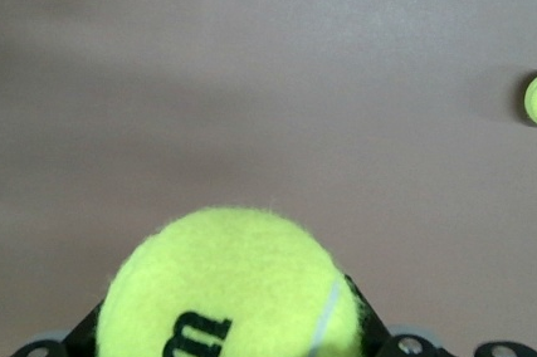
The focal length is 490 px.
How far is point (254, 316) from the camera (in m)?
0.10
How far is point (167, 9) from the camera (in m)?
0.56
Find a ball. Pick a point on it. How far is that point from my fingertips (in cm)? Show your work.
Where the fingertips would meet: at (237, 292), depth ≈ 16.4 cm
Ball: at (232, 317), depth ≈ 9.9 cm
Ahead = object depth − fingertip depth = 9.9 − 16.4 = -6.5 cm
Right of the fingertips ≈ 0.3 cm
Down from the fingertips ≈ -1.8 cm
Straight-line distance = √(ahead² + right² + down²) = √((-6.5)² + 0.3² + (-1.8)²) = 6.8 cm
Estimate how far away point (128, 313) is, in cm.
10.5
